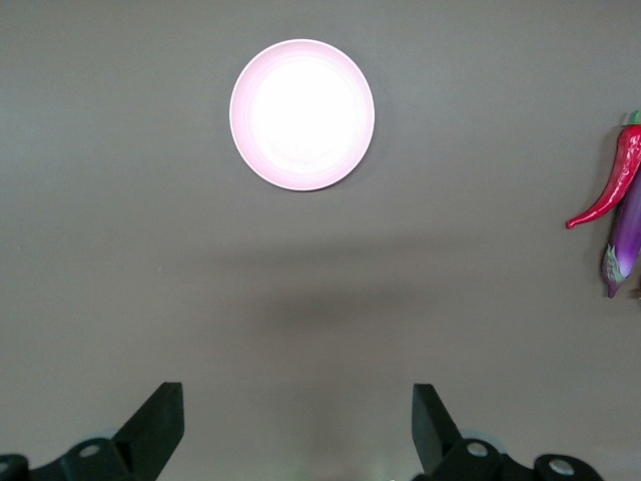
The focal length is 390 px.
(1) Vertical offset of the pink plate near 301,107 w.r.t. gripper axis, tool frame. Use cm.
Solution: up by 21.8 cm
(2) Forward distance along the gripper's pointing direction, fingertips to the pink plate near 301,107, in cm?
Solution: 39.1 cm
